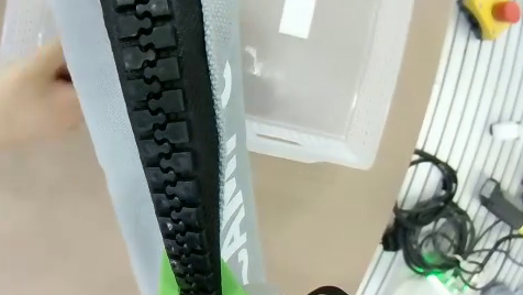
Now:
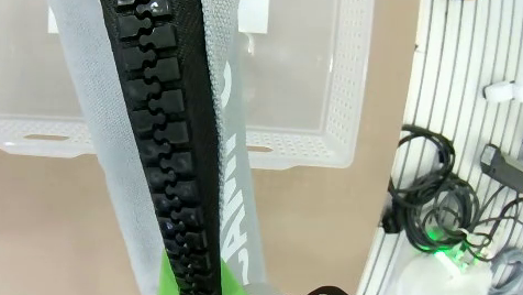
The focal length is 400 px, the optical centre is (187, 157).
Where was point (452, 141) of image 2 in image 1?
[456, 171]
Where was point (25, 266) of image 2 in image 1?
[36, 233]
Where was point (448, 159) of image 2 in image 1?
[451, 187]
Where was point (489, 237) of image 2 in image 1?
[481, 266]
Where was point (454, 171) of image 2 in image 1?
[454, 199]
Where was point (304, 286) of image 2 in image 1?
[305, 287]
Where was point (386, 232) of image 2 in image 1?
[384, 249]
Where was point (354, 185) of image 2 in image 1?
[366, 193]
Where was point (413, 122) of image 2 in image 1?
[422, 148]
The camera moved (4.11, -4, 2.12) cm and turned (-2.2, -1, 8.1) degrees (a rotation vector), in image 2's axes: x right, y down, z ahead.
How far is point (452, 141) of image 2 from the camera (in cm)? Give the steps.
In image 1: (456, 171)
Lens distortion: too large to triangulate
Depth ≈ 57.1 cm
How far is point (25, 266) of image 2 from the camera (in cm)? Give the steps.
In image 1: (36, 233)
Lens distortion: too large to triangulate
Depth ≈ 53.4 cm
